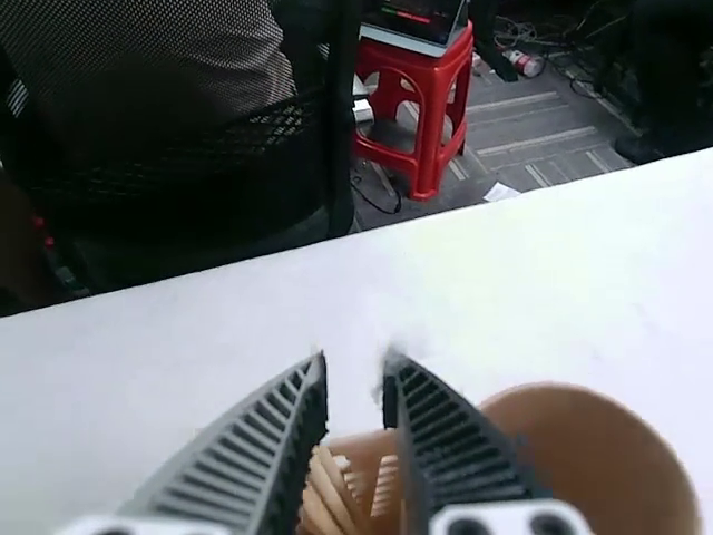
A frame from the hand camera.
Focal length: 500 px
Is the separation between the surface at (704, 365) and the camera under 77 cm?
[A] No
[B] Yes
B

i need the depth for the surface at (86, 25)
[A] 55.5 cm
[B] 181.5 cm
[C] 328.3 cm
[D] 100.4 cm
A

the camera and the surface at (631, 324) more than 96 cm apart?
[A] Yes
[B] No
B

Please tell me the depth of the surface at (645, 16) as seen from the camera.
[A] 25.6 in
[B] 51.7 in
B

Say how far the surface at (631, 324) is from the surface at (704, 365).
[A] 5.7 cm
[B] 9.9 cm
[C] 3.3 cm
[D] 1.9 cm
A

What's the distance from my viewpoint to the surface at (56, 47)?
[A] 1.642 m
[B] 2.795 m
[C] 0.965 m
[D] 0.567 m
D

